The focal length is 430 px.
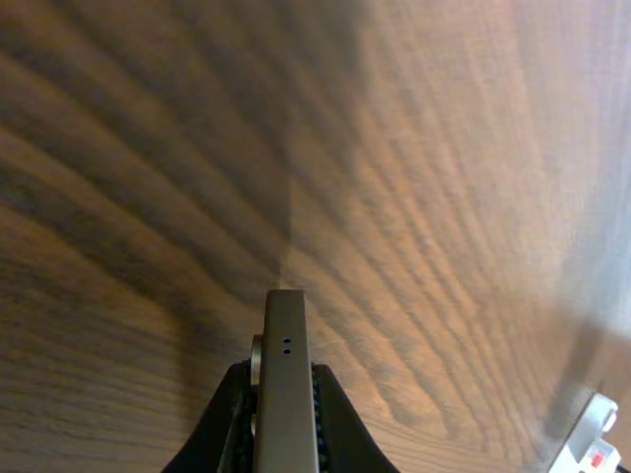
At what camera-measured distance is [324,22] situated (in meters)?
0.100

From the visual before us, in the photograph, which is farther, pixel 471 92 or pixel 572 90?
pixel 572 90

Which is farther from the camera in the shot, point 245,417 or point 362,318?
point 362,318

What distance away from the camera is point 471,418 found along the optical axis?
0.293m

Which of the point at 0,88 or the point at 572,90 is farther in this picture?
the point at 572,90

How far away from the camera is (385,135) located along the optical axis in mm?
129

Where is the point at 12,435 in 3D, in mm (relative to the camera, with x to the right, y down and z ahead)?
(-63, 42, 85)

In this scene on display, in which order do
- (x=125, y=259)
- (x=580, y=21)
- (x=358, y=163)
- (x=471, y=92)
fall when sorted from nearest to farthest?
(x=125, y=259), (x=358, y=163), (x=471, y=92), (x=580, y=21)

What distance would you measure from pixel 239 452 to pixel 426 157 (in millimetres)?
113

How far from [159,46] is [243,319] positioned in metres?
0.072

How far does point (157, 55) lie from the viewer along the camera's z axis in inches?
3.08

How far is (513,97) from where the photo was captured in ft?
0.564

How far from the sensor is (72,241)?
0.080 m

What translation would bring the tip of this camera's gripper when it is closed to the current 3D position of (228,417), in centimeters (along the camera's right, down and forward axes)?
(-0.9, -0.4, -2.5)

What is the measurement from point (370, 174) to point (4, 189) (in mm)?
93

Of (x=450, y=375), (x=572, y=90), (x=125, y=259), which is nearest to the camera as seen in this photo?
(x=125, y=259)

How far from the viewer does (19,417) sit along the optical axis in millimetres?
85

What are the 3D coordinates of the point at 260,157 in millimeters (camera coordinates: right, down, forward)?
(-13, -19, 102)

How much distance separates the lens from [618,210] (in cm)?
35.5

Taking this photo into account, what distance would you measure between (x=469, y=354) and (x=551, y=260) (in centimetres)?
9.0

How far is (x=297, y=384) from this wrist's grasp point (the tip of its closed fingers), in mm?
19

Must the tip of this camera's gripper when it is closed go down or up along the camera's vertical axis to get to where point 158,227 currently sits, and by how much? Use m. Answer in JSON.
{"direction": "up", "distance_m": 0.036}

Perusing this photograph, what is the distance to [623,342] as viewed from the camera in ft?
2.202

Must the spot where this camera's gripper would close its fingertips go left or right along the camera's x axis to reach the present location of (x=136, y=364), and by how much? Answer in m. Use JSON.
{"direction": "left", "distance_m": 0.037}

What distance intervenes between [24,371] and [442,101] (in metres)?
0.136

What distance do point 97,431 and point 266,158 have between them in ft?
0.253

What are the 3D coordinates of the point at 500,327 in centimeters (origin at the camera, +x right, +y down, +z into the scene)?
(11.1, 5.5, 26.3)
